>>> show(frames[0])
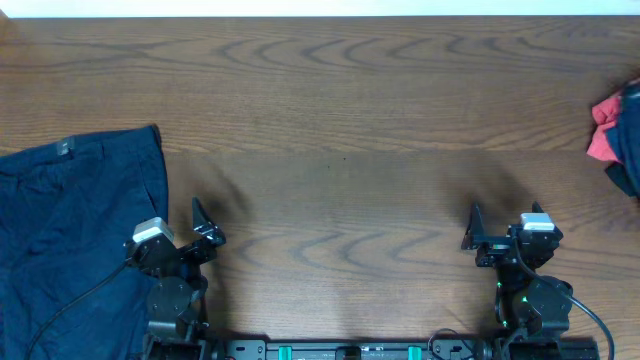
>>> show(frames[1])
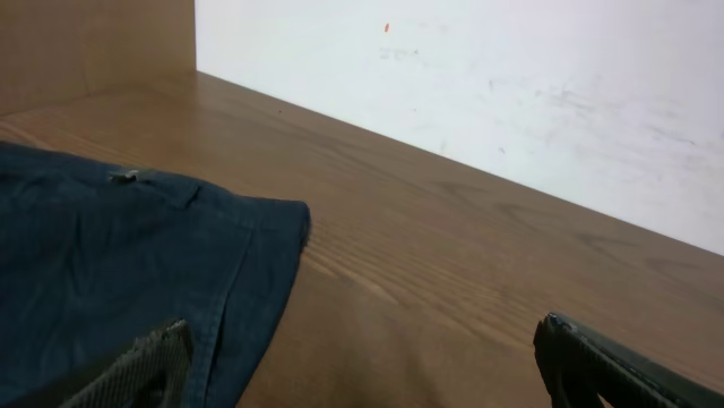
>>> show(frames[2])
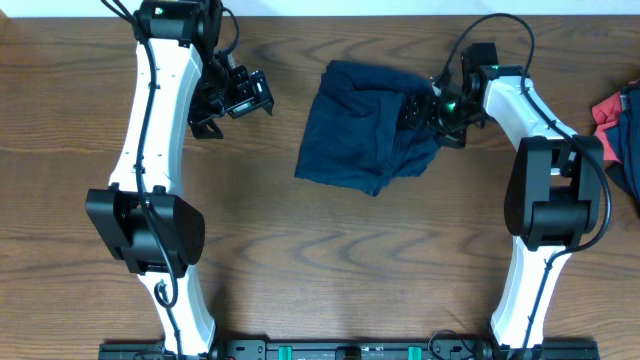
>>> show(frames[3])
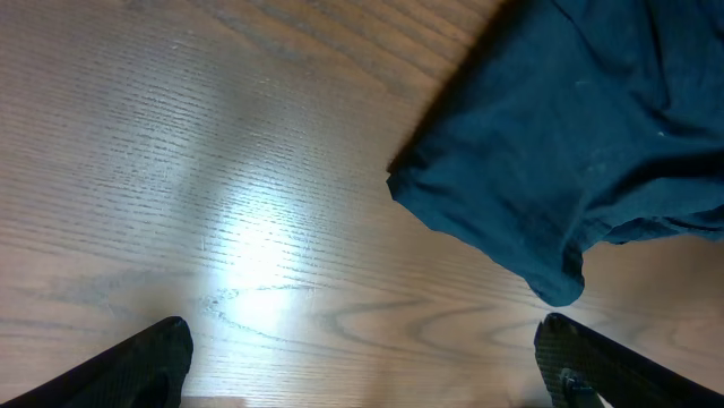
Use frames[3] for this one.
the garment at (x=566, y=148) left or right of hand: Right
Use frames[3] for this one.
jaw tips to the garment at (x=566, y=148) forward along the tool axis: 22.3cm
